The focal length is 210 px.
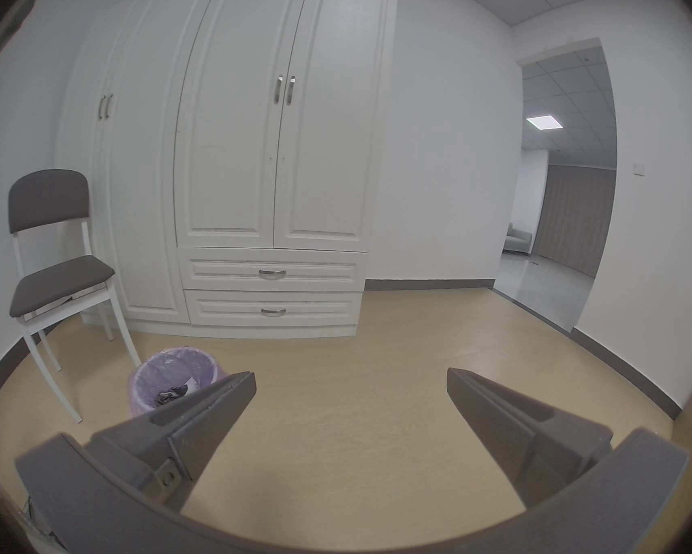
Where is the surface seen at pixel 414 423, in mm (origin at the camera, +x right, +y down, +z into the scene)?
(233, 502, 619)

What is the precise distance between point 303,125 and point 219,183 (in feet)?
1.221

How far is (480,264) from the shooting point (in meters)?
1.824

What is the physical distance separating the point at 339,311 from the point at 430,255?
1041 millimetres

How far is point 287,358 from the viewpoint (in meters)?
0.864

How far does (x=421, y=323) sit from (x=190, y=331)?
1.264 m

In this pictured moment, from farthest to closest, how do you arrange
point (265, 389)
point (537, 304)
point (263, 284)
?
point (537, 304)
point (263, 284)
point (265, 389)

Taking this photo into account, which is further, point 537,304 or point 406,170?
point 537,304

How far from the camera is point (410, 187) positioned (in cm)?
139.5

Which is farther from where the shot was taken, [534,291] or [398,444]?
[534,291]

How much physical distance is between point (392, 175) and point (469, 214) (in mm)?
793

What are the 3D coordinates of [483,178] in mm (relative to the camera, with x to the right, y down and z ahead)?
(1183, -835, 1492)

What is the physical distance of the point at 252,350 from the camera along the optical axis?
87.2 centimetres

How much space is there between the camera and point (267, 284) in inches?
33.20

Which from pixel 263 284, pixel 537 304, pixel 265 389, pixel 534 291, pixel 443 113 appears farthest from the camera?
pixel 534 291

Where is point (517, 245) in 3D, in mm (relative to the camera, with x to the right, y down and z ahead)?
(4192, -735, 4223)

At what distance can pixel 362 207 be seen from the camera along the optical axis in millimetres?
818

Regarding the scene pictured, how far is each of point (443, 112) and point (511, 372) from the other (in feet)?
5.725

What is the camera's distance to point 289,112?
24.35 inches

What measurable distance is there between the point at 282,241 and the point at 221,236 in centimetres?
24.3

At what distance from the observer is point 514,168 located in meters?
1.525

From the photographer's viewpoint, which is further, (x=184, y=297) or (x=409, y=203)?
(x=409, y=203)

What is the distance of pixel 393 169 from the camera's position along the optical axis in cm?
132.0
